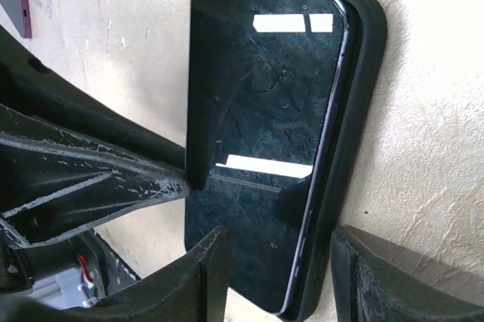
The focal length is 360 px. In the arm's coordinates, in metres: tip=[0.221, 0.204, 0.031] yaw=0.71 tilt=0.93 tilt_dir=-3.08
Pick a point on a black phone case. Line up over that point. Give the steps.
Black phone case: pixel (364, 12)
Going straight down, the gripper lands at: (283, 231)
Error right in the image ≈ 0.026 m
Error up in the image ≈ 0.081 m
Image right, in the arm's axes = (cos(yaw), sin(yaw)) = (cos(0.71), sin(0.71)) = (0.758, 0.652)
Image up, in the arm's axes = (-sin(yaw), cos(yaw)) = (-0.652, 0.758)
Move = error right × image right + error up × image up = 0.026 × (0.758, 0.652) + 0.081 × (-0.652, 0.758) = (-0.033, 0.078) m
Goal = tip + move = (0.221, 0.204) + (-0.033, 0.078) = (0.188, 0.282) m
Distance to move = √((-0.033)² + 0.078²) = 0.085 m
Lined up already (within 0.02 m)? 0.085 ≥ 0.02, so no
